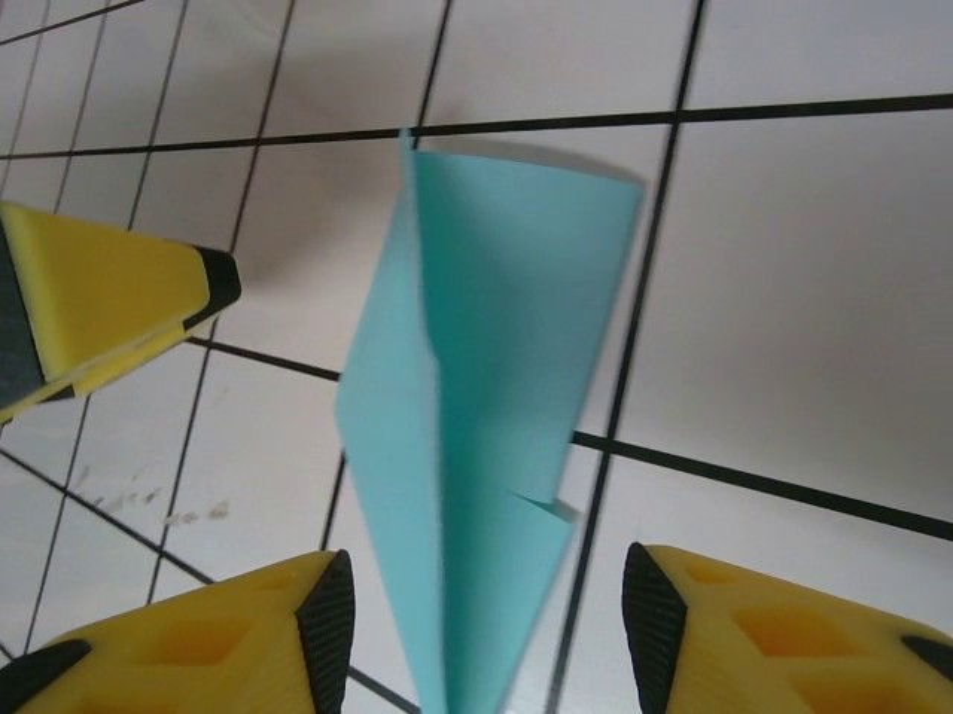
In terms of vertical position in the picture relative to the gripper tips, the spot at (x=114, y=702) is further down.
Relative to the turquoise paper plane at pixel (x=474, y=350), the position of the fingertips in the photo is lower.
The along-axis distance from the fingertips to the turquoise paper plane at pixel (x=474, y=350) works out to 113 millimeters.
